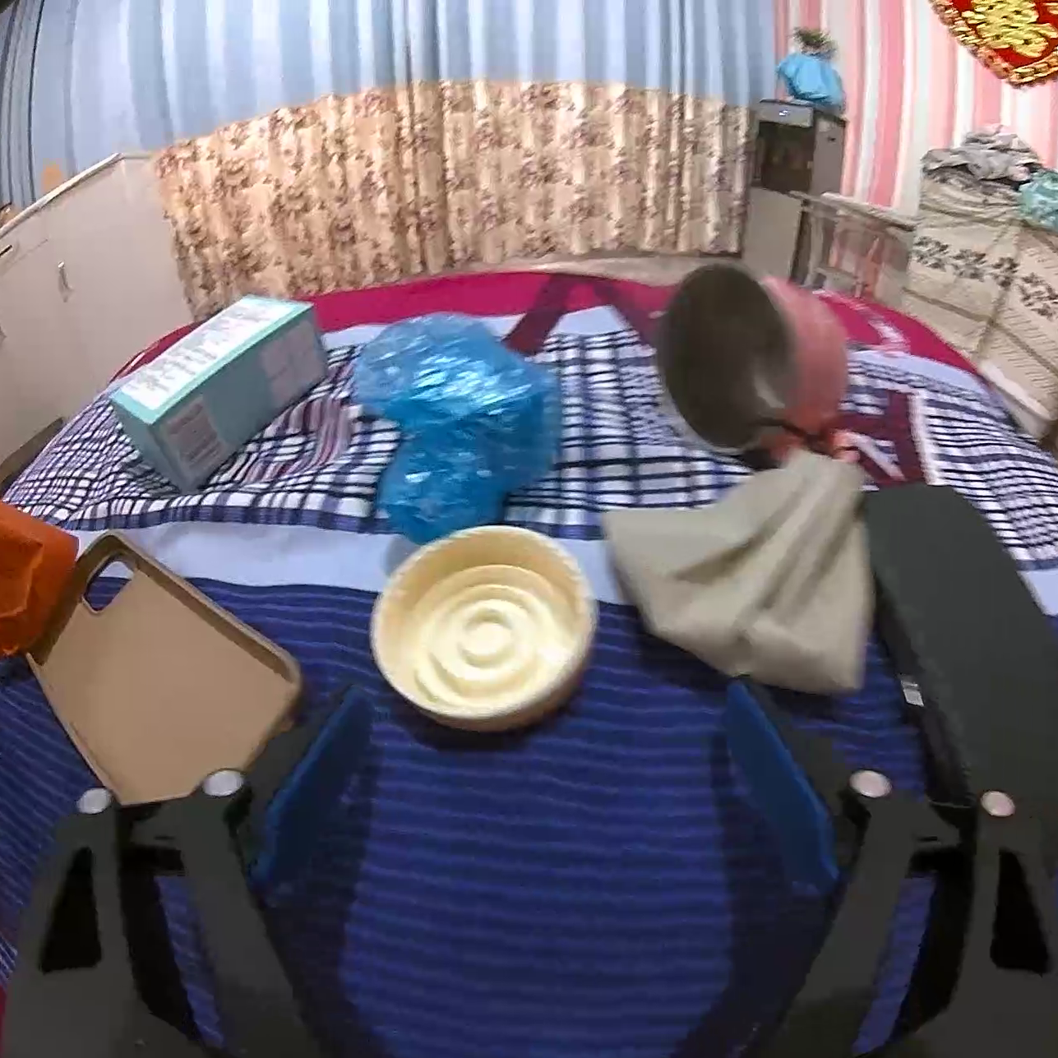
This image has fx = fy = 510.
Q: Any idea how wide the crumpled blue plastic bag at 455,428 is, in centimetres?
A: 5.6 centimetres
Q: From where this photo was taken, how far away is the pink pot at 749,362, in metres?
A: 0.182 metres
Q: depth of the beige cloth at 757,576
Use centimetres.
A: 13.2 centimetres
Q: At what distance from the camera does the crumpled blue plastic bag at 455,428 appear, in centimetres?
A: 16.1 centimetres
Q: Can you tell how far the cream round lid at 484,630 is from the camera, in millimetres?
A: 144 millimetres
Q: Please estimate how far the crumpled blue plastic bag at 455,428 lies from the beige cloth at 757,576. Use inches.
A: 4.1 inches
